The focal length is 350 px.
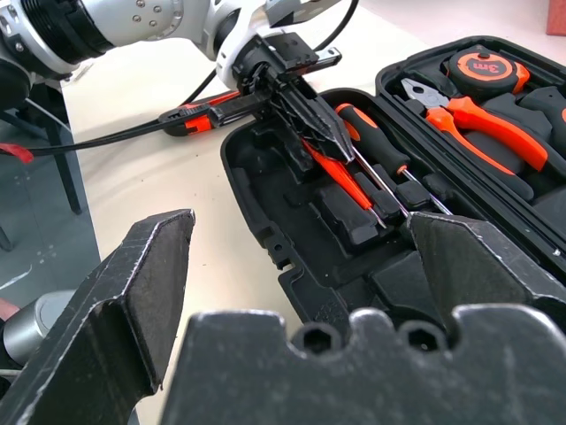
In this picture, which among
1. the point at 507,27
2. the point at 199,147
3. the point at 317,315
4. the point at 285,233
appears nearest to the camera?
the point at 317,315

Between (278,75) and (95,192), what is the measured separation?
19.0cm

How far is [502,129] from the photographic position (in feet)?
0.852

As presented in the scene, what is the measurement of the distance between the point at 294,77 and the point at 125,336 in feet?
0.747

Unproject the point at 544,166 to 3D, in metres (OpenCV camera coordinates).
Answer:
(0.181, -0.030, 0.242)

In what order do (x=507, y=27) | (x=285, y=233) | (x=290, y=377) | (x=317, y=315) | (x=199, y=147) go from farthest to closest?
(x=507, y=27) > (x=199, y=147) > (x=285, y=233) > (x=317, y=315) > (x=290, y=377)

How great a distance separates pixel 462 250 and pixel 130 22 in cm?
26.4

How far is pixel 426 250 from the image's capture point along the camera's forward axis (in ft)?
0.311

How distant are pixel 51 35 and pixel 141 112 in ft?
0.433

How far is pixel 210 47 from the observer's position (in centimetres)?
27.9

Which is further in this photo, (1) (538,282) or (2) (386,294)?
(2) (386,294)

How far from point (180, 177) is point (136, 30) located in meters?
0.116

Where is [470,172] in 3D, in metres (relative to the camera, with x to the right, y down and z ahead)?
(0.129, -0.026, 0.240)

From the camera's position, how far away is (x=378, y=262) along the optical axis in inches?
8.84

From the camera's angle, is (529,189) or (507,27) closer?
(529,189)

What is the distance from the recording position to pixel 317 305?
19.8 centimetres

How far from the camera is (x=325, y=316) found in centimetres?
19.4

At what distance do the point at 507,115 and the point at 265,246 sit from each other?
0.212 meters

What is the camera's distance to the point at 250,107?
10.13 inches

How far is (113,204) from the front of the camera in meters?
0.297

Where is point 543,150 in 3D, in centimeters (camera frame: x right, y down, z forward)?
(18.1, -4.0, 24.2)

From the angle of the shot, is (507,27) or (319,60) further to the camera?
(507,27)

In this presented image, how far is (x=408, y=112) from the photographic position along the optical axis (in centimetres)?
28.0
